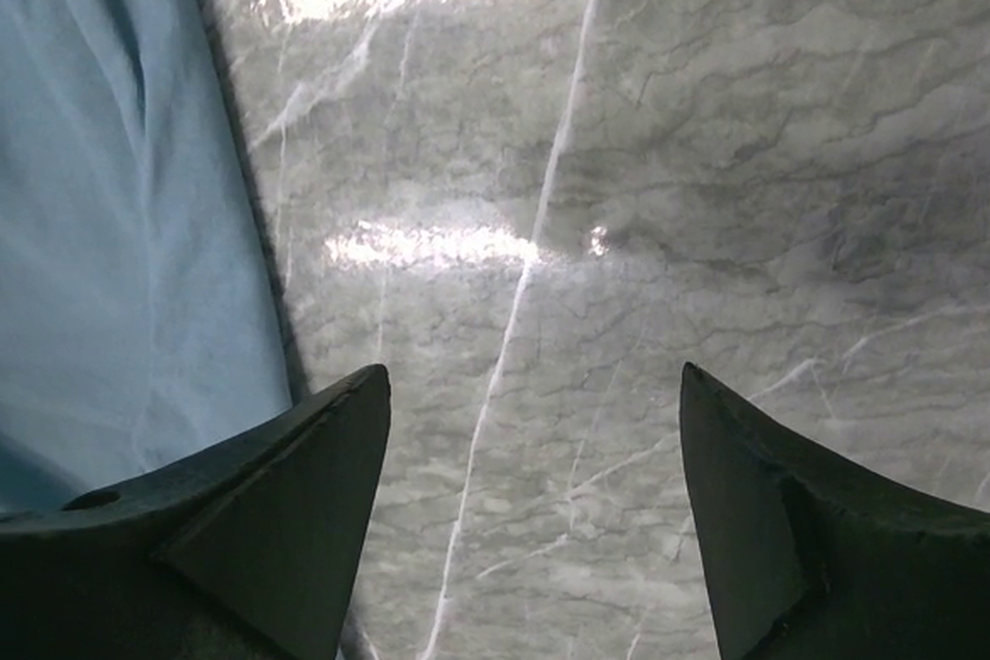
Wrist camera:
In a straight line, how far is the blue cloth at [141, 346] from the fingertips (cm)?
17
